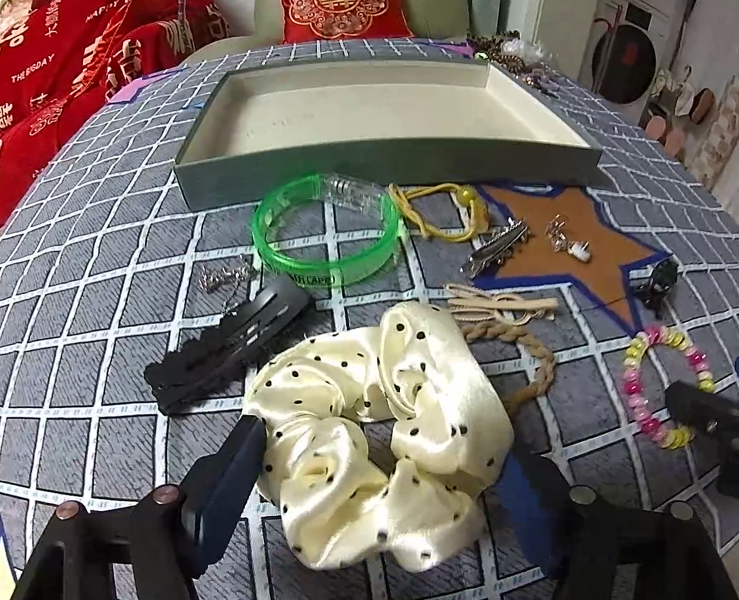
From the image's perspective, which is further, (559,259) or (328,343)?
(559,259)

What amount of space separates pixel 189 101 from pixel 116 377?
1.162 ft

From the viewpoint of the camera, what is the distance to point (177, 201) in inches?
8.65

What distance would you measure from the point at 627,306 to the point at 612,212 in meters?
0.094

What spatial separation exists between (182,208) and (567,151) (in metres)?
0.260

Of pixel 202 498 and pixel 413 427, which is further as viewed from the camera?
pixel 413 427

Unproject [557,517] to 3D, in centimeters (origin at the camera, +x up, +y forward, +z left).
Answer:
(-4.6, 6.1, -4.0)

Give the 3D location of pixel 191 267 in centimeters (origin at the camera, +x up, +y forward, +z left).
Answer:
(1.8, 18.0, 9.5)

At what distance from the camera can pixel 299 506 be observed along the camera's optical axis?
0.077m

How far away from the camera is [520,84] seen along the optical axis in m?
0.301

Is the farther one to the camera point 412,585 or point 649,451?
point 649,451

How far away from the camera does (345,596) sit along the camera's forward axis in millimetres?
92

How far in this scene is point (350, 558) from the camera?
0.229ft

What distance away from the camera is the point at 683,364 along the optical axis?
14.6cm

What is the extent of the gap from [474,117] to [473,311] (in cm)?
22.5

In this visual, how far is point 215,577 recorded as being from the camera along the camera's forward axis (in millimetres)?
92

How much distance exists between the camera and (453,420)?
0.273 ft

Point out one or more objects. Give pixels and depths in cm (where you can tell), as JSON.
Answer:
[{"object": "empty grey box lid", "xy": [387, 167], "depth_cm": 21.2}, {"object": "green bangle", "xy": [328, 239]}, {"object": "cream polka-dot scrunchie", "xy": [378, 442], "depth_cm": 12.6}]
